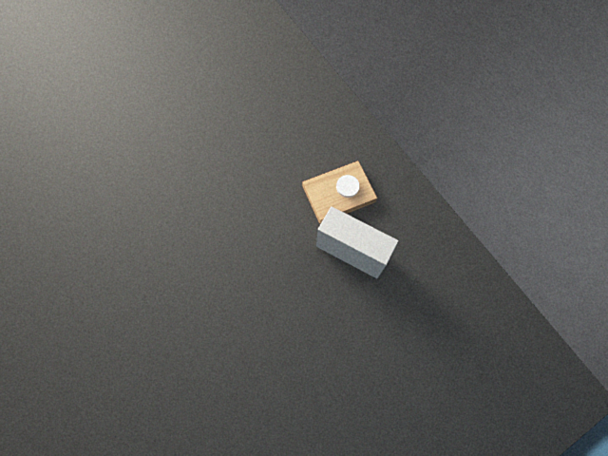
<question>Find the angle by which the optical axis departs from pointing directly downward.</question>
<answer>19°</answer>
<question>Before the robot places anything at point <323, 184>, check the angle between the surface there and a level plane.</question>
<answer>0°</answer>
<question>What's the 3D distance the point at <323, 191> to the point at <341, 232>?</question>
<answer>5 inches</answer>
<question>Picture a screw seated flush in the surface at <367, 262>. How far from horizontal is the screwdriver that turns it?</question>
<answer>0°</answer>
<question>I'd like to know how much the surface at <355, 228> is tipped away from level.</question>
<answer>0°</answer>
